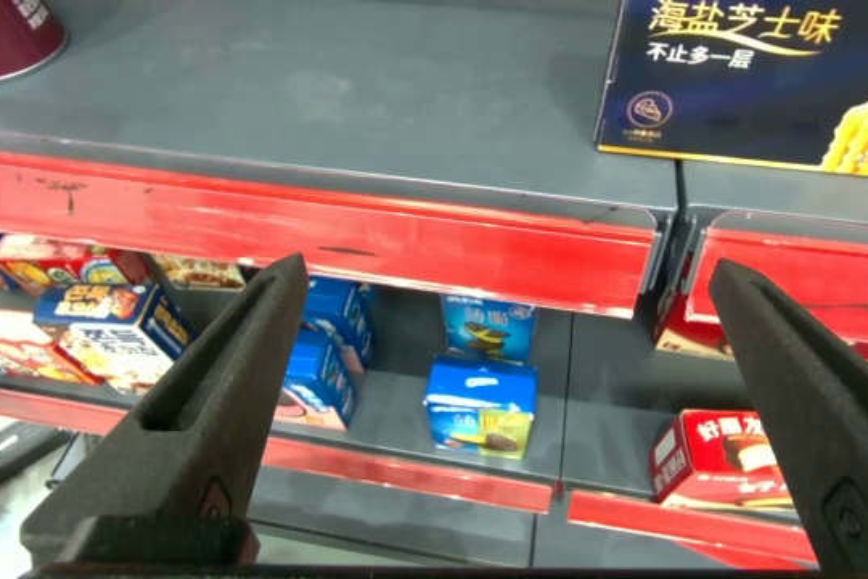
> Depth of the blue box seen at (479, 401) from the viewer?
Approx. 18.6 in
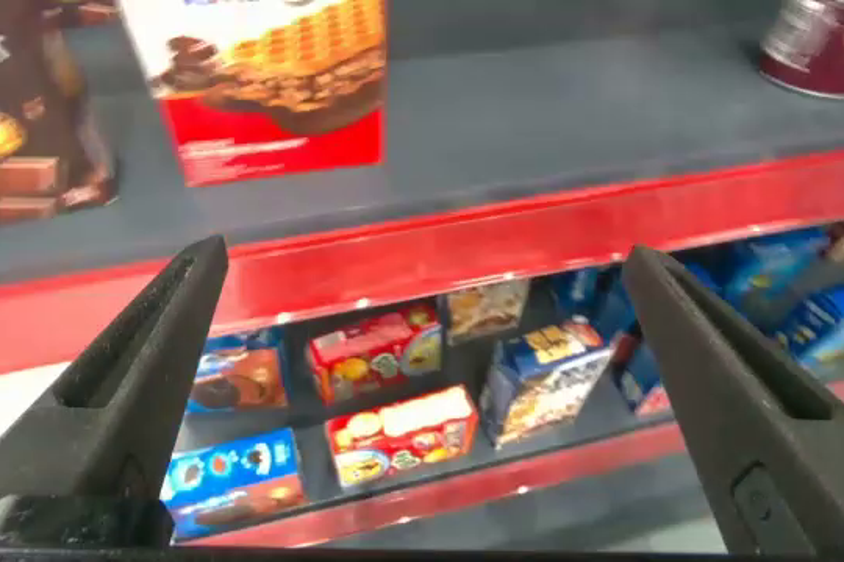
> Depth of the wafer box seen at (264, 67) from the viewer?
Approx. 8.4 in
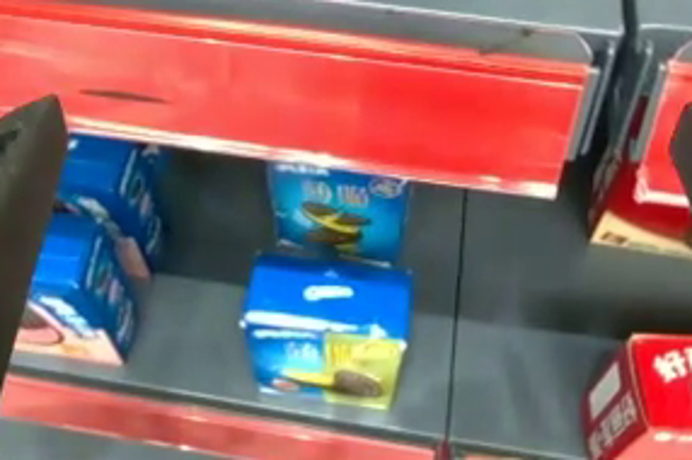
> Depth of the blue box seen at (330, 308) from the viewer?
Approx. 18.7 in
